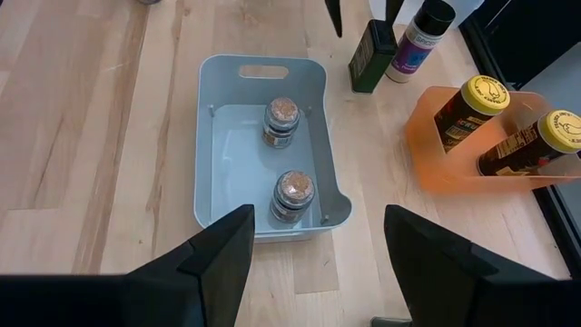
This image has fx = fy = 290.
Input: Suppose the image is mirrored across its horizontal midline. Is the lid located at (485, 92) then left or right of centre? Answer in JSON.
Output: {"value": "right"}
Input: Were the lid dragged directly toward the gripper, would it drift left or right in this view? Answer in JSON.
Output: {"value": "left"}
